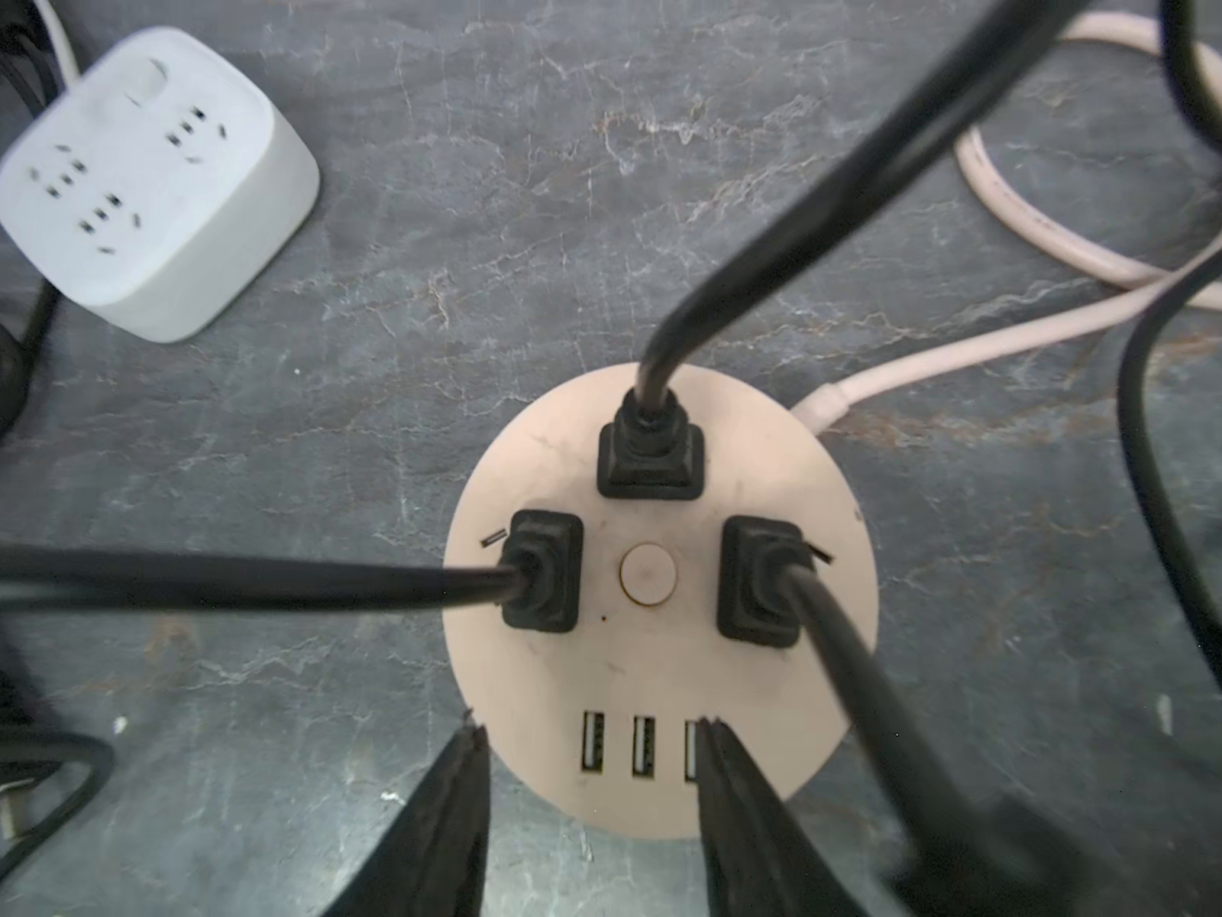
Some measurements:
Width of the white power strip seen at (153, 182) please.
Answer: 9.6 cm
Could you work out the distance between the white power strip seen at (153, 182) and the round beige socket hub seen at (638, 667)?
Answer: 22.5 cm
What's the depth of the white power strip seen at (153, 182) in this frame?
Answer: 18.2 cm
